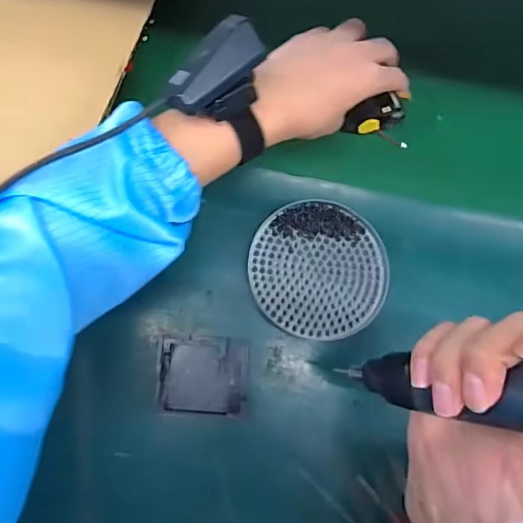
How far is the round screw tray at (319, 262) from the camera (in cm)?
41.8
